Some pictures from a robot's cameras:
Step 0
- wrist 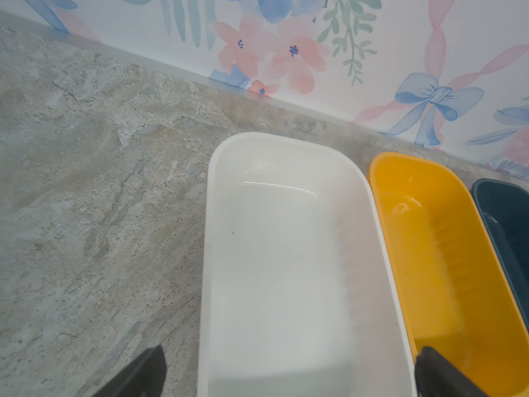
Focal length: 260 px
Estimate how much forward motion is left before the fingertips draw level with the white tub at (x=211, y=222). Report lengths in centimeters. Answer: For the fingertips to be even with the white tub at (x=211, y=222), the arm must advance 10.9 centimetres.
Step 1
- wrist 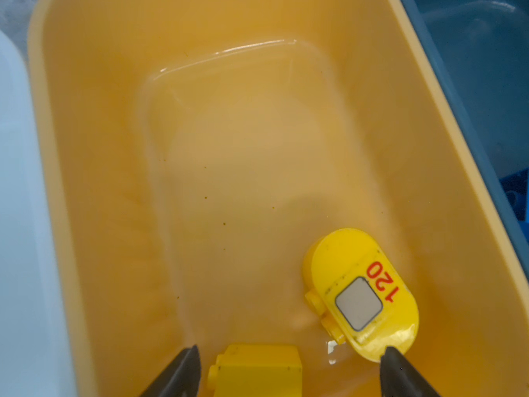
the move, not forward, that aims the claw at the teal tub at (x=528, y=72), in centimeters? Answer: To center the teal tub at (x=528, y=72) on the tool axis, the gripper moves 18.5 centimetres right and 8.7 centimetres up.
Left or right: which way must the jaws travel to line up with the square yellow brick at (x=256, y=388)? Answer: The lateral correction needed for the square yellow brick at (x=256, y=388) is to the left.
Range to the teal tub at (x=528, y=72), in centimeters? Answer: From the look of it, the teal tub at (x=528, y=72) is 19.9 centimetres from the camera.
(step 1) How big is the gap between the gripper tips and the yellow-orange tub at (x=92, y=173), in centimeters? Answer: Measured at the fingertips, my distance to the yellow-orange tub at (x=92, y=173) is 11.0 centimetres.
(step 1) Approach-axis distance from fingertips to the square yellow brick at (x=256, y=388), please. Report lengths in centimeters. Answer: The along-axis distance from the fingertips to the square yellow brick at (x=256, y=388) works out to 1.0 centimetres.
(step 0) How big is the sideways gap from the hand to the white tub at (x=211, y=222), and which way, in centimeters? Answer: Lining my fingers up with the white tub at (x=211, y=222) takes a sideways move of 5.6 centimetres left.
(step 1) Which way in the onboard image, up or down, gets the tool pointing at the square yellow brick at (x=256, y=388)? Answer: Judging by the wrist camera, the tool tip reaches alignment with the square yellow brick at (x=256, y=388) by moving down.
